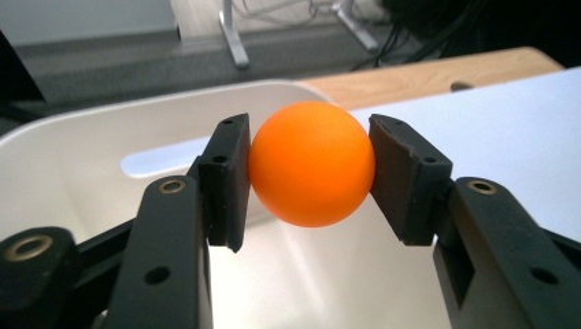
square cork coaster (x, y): can't see any square cork coaster
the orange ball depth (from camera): 95 mm
